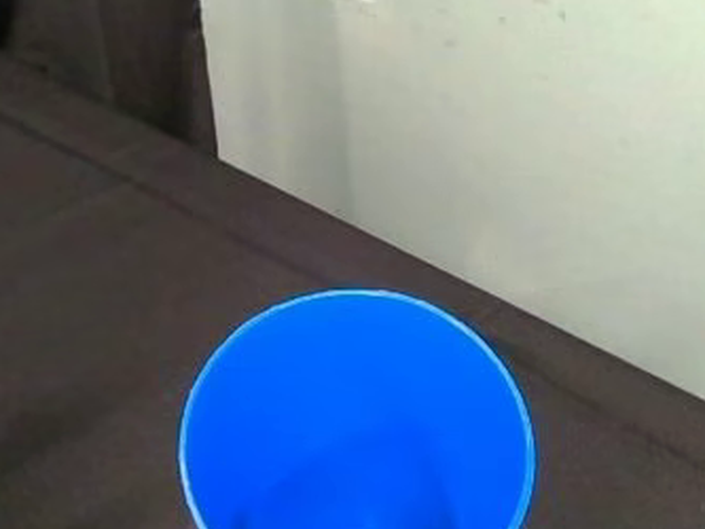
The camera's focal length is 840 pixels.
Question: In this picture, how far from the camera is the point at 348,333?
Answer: 17.0 centimetres

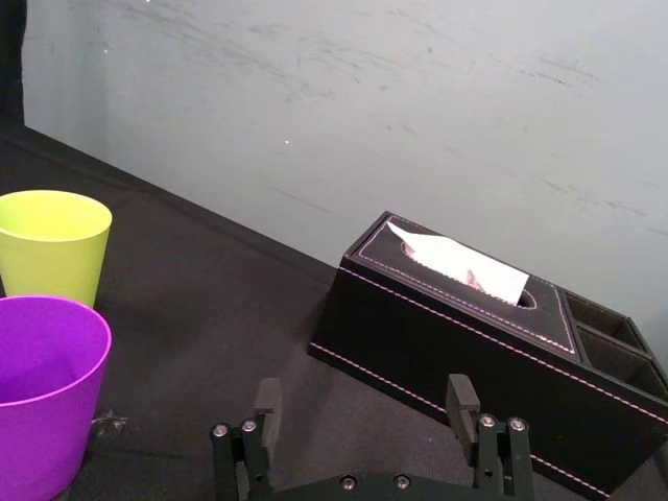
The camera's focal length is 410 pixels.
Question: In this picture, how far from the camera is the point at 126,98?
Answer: 79.3 centimetres

